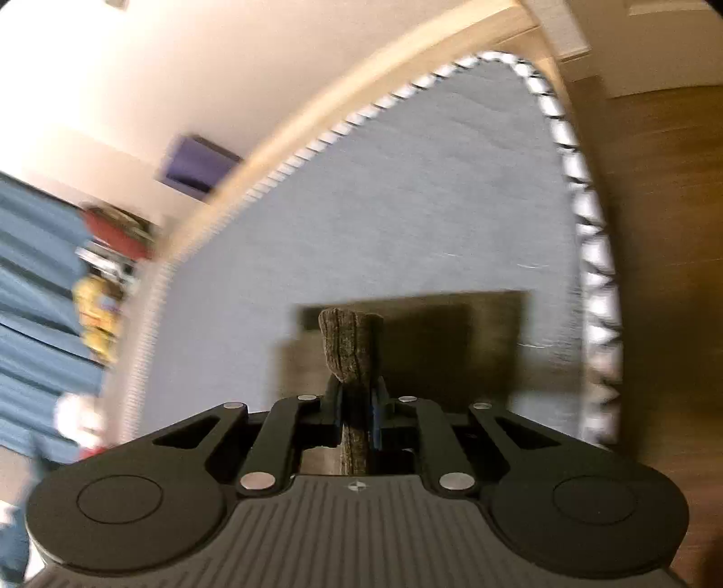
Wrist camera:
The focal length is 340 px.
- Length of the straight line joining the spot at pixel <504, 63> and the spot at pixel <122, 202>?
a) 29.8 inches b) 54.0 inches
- b
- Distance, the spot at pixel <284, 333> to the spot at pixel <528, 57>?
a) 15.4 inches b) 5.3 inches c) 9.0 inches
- a
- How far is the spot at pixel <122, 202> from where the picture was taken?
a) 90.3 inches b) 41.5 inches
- b
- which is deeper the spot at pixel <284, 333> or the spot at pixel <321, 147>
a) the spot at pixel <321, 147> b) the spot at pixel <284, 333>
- a
